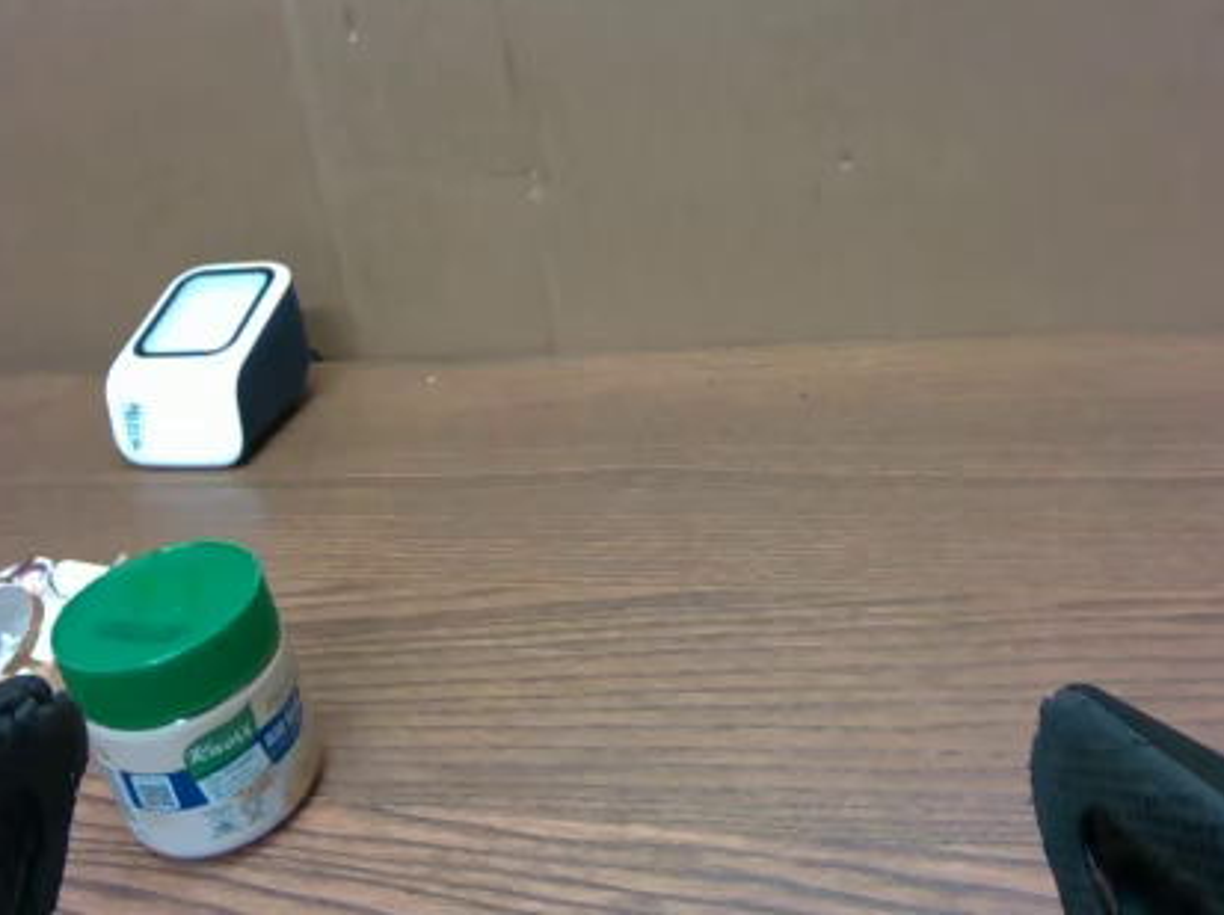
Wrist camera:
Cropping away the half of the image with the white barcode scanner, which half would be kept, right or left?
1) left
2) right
2

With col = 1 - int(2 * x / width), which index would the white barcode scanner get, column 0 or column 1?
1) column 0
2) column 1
2

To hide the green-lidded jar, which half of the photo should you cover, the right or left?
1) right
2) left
2

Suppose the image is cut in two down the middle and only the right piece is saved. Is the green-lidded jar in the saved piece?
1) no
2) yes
1

